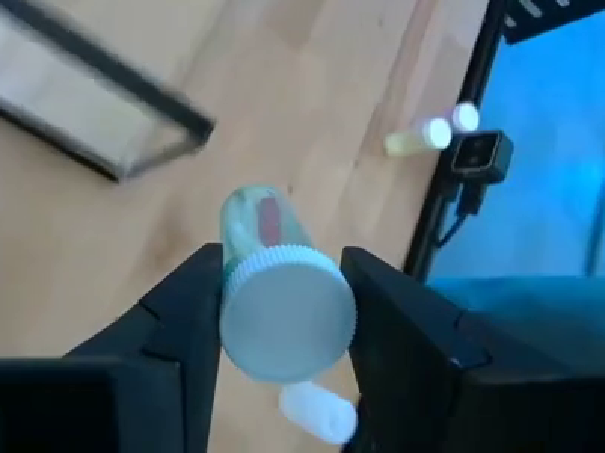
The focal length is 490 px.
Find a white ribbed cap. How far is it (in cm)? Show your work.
Position in the image: (287, 325)
Opposite edges: (288, 245), (288, 382)
Apparent span = 382 − 245 = 137 px
Physical span ≈ 2.7 cm
Depth = focal length × physical span / apparent span = 490 × 2.7 / 137 = 9.7 cm
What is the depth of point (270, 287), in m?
0.091
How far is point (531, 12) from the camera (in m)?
0.794
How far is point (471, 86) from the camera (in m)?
0.537
